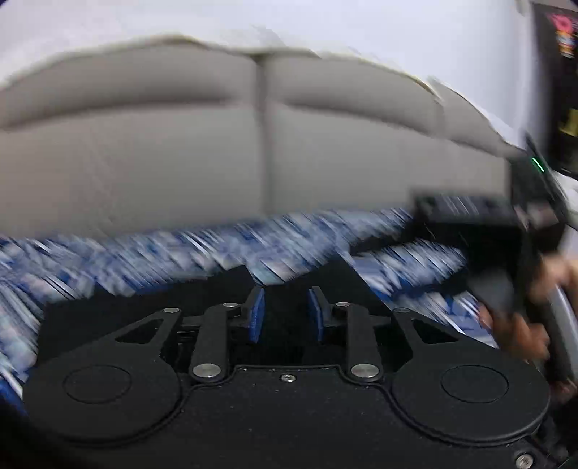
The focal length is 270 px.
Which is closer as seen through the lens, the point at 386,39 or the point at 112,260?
the point at 112,260

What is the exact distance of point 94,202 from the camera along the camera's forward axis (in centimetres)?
38.4

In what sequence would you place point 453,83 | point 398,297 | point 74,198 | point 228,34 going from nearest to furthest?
point 398,297 → point 74,198 → point 228,34 → point 453,83

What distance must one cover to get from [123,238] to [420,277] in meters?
0.504

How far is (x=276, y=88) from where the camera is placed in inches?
21.54

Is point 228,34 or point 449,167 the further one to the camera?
point 449,167

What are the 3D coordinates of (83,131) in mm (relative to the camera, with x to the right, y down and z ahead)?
(-373, -175, 366)

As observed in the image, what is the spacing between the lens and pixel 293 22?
54.1 cm

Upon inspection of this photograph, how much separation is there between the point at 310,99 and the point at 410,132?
33.3cm

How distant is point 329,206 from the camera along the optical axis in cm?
60.7

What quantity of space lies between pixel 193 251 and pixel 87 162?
0.257m

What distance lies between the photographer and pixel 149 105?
17.07 inches

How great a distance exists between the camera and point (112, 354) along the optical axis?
0.188 feet

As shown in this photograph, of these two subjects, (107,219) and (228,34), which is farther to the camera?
(228,34)

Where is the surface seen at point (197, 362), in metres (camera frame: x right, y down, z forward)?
(-0.024, 0.036, 0.063)

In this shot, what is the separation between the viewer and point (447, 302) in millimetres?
314

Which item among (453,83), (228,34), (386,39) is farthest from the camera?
(453,83)

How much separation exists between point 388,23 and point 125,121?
833 mm

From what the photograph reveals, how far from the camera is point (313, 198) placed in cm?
58.9

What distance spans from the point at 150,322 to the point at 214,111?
0.499 m

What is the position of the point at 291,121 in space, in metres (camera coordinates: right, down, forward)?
(0.008, -0.233, 0.562)

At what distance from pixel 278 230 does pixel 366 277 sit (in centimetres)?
20.0

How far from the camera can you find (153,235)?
0.452 m
